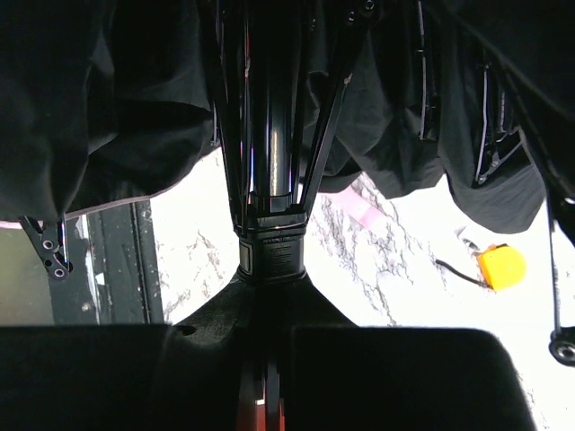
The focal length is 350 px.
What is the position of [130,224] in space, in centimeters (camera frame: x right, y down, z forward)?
(-22.5, 0.9, 49.6)

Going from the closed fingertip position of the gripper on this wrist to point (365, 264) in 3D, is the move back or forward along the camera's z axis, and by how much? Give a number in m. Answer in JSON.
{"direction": "forward", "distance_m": 0.355}

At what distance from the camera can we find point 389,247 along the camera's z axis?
50.6 cm

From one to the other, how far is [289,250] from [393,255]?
0.43 m

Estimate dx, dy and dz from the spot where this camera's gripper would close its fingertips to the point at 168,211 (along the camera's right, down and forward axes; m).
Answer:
(-0.166, -0.028, 0.349)

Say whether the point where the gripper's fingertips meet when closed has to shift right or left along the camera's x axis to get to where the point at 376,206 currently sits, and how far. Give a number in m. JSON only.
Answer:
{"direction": "right", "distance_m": 0.131}

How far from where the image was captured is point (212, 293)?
49.4cm

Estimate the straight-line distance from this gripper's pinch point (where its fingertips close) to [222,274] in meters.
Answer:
0.36

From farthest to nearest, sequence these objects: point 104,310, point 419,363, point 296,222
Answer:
1. point 104,310
2. point 296,222
3. point 419,363

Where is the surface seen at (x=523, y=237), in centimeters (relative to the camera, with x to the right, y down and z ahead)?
(34.3, 3.0, 51.3)

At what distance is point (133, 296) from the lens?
0.49 m

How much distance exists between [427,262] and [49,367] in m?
0.53

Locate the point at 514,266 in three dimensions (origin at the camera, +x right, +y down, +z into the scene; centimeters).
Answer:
(31.8, 6.9, 49.5)

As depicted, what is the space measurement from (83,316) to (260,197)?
498 mm

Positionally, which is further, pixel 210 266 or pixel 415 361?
pixel 210 266

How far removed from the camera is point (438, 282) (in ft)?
1.66

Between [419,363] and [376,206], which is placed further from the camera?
[376,206]

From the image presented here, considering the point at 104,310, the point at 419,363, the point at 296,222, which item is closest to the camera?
the point at 419,363

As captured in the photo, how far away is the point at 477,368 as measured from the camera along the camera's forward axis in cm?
3.1

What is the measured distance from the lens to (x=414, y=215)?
510mm

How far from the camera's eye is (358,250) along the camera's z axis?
1.654ft

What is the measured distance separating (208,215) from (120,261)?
0.14 meters

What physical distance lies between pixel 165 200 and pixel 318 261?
23.3cm

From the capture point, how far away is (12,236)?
0.48 m

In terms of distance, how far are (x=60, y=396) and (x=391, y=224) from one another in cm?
50.7

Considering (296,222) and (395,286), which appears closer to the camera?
(296,222)

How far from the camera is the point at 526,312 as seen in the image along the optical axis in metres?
0.51
